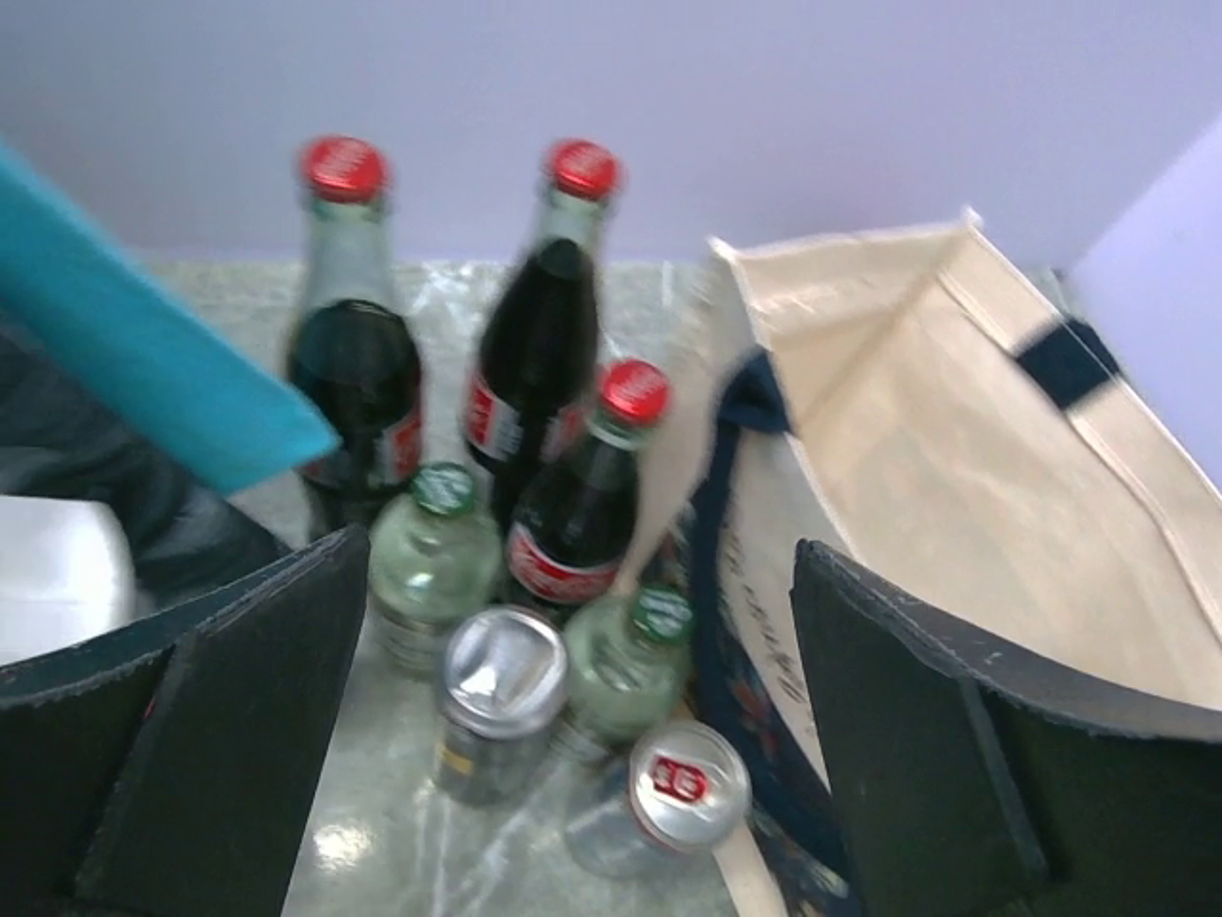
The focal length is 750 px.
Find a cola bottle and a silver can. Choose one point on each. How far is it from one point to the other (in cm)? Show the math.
Cola bottle: pixel (354, 358), depth ≈ 29.3 cm
Silver can: pixel (659, 807), depth ≈ 30.2 cm
Difference in the image plane ≈ 21.7 cm
Depth difference = 30.2 − 29.3 = 0.9 cm
Total distance = √(difference in the image plane² + depth difference²) = √(21.7² + 0.9²) = 21.7 cm
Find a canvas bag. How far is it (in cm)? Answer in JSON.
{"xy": [969, 447], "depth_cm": 38.3}
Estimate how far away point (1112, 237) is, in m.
0.804
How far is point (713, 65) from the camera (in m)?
0.528
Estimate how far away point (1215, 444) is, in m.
0.721
